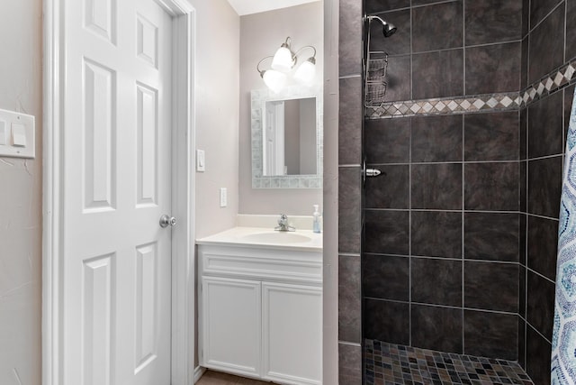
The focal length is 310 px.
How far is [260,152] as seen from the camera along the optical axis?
7.30 feet

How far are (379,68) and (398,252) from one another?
1.08 m

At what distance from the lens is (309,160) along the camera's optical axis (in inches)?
83.6

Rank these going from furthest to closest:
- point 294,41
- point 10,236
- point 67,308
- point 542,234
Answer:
1. point 294,41
2. point 542,234
3. point 67,308
4. point 10,236

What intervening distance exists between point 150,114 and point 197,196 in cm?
48

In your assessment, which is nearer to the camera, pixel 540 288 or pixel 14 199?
pixel 14 199

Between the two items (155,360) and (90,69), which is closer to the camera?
(90,69)

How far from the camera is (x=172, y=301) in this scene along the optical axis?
1.63m

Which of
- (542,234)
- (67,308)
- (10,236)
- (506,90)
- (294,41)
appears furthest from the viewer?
(294,41)

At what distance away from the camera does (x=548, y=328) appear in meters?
1.30

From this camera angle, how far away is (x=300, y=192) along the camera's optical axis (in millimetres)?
2150

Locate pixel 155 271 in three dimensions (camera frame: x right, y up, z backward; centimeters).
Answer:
(-65, -39, -153)

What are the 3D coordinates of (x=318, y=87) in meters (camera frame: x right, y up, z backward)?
(0.20, 0.71, -2.08)

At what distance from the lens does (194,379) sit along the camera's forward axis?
166 centimetres

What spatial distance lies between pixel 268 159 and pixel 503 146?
4.59ft

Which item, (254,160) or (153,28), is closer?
(153,28)

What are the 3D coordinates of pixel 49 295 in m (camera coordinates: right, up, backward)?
(-0.72, -0.31, -0.94)

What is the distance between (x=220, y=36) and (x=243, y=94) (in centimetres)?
41

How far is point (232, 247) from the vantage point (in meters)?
1.64

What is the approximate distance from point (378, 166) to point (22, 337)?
5.51 ft

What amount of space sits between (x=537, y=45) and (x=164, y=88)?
1.81 meters

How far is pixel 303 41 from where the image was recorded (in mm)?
2117

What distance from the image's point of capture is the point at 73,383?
1.07 metres
